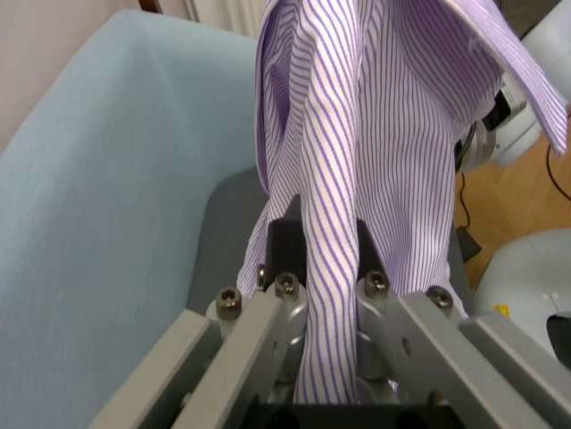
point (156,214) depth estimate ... 0.60 m
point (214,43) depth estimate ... 0.64 m
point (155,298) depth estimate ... 0.58 m
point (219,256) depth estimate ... 0.72 m
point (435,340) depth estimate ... 0.07 m
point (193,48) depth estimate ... 0.64 m
